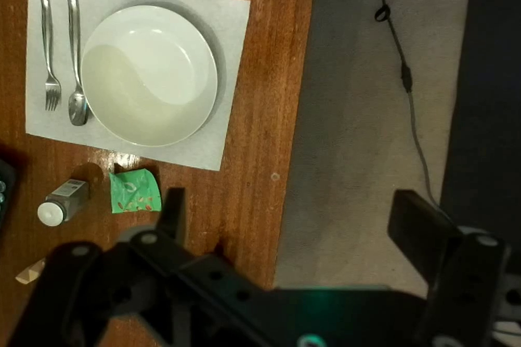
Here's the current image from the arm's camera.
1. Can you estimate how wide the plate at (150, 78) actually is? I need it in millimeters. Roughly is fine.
I'd put it at 217 mm.
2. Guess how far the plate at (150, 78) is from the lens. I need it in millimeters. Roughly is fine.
623 mm, roughly.
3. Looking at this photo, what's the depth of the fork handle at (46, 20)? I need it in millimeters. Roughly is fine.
Roughly 615 mm from the viewpoint.
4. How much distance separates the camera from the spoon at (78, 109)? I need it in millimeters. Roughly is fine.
About 653 mm from the camera.
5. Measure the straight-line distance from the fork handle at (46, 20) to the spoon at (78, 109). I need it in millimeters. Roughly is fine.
I'd say 149 mm.
